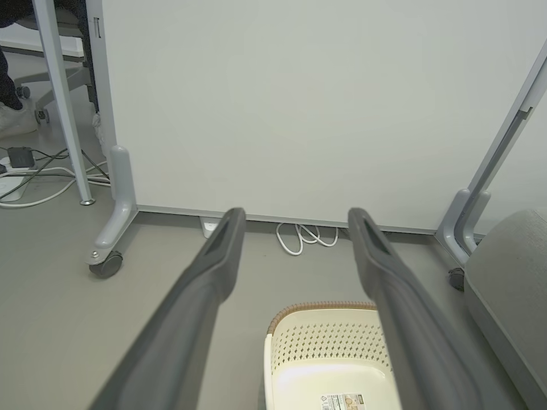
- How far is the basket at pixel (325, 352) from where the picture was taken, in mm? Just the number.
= 537
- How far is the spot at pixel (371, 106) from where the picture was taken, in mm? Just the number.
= 637
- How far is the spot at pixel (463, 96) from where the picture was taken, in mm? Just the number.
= 620
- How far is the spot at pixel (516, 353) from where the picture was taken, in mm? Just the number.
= 471
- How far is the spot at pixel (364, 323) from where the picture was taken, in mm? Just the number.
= 509
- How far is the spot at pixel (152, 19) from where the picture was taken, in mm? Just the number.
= 547
